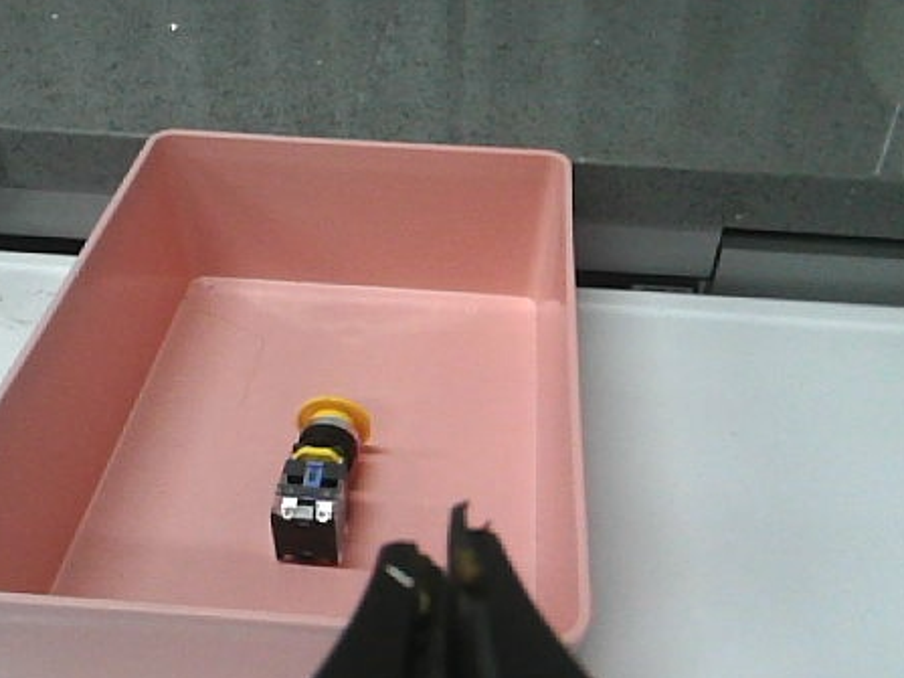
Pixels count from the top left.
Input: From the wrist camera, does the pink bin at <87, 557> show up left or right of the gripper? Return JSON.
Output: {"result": "left"}
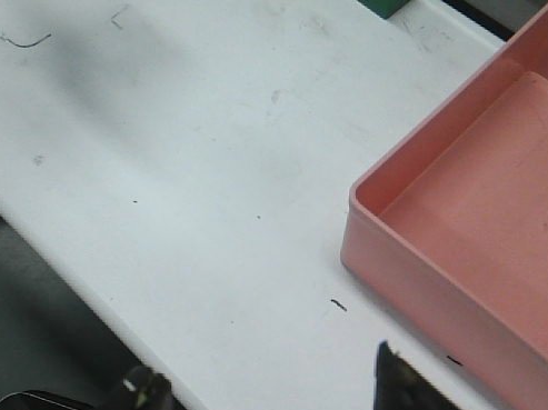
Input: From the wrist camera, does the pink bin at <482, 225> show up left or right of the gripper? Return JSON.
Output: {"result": "right"}
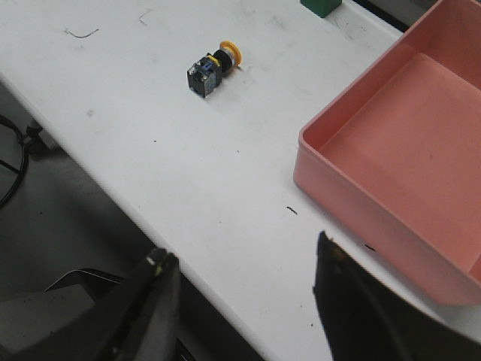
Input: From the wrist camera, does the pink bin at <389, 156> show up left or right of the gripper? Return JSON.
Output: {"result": "right"}
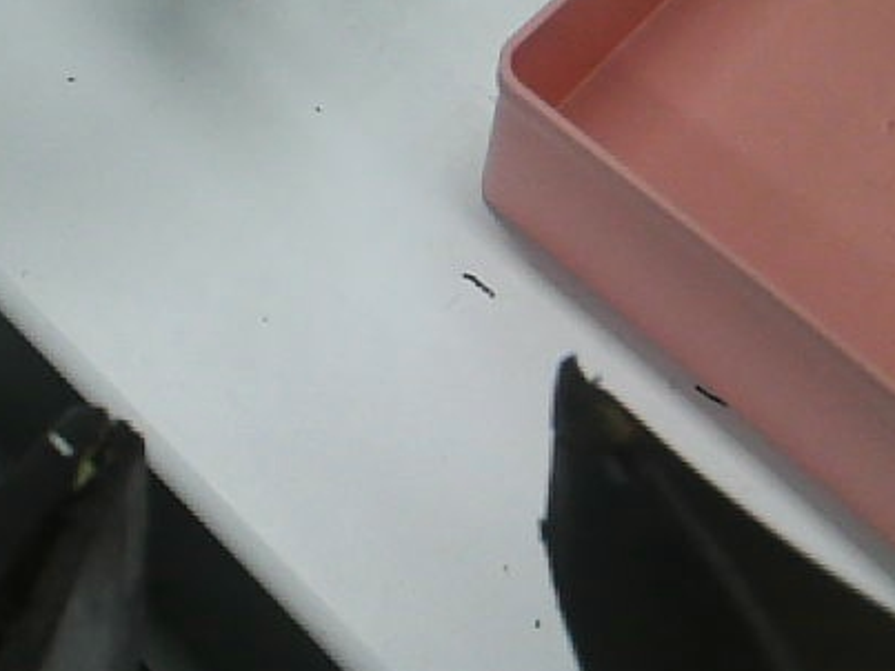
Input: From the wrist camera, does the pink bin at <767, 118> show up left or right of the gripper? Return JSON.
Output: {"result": "right"}
